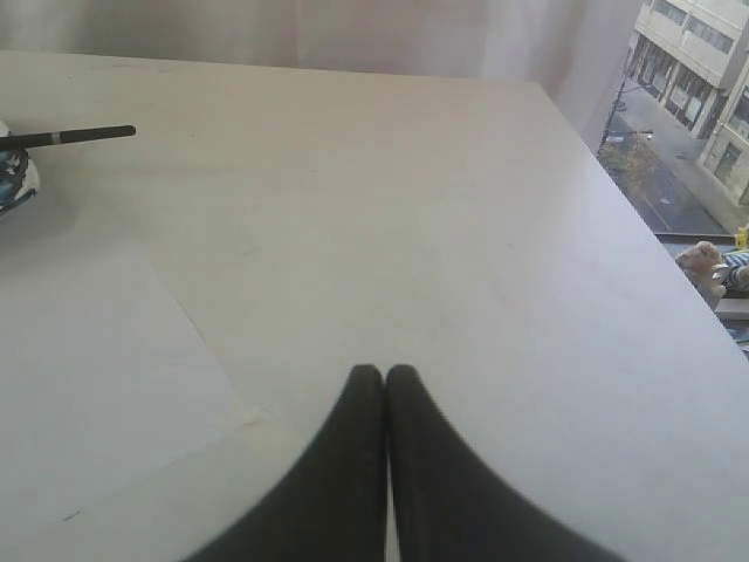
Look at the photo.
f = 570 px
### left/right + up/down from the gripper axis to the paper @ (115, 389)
Left: 13.1 cm, down: 9.4 cm.

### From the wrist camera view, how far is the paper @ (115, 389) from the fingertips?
Roughly 22.4 cm.

